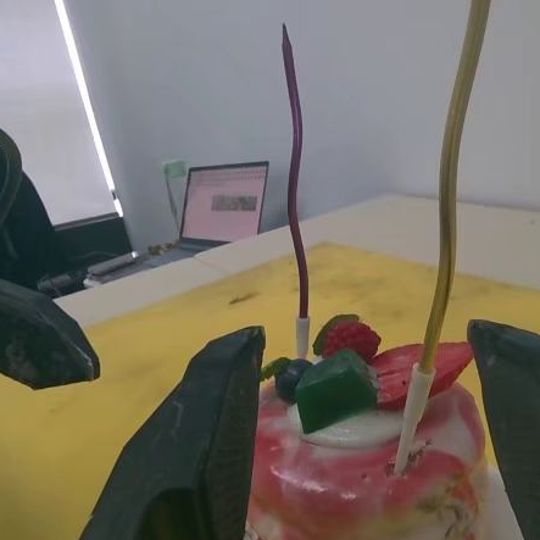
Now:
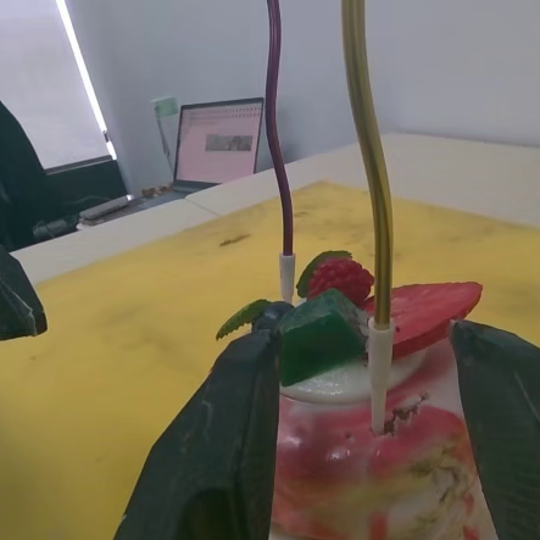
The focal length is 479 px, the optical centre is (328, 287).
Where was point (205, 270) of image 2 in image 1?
[216, 326]
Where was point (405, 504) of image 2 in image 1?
[414, 539]
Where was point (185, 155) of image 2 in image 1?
[192, 214]
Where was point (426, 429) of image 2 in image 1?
[430, 471]
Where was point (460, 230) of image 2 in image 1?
[457, 290]
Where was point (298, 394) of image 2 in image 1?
[318, 440]
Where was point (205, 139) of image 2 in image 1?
[211, 199]
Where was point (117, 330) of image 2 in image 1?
[134, 385]
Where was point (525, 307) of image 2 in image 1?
hidden
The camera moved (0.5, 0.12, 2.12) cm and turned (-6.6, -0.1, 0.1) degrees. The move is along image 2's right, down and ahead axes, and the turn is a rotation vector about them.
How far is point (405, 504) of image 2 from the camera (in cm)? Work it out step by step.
Same point in image 1: (414, 539)
Lens distortion: small
Corrected for the turn = (414, 539) rotated by (6.6, 0.1, -0.1) degrees = (411, 472)
Shift in y = 472 - 504 = -32 px
Pixels from centre = 472 - 287 = 185 px
Depth = (focal length * move down - pixels from centre * move ahead) / shift = (479 * 0.12 - 185 * 2.12) / (-32) = (57.48 - 392.2) / (-32) = -334.72 / (-32) = 10.5 cm
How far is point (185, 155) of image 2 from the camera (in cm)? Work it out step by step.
Same point in image 1: (192, 214)
Lens distortion: small
Corrected for the turn = (192, 214) rotated by (6.6, 0.1, -0.1) degrees = (189, 157)
Shift in x = 189 - 185 = 4 px, too small to triangulate
Depth: about 126.2 cm
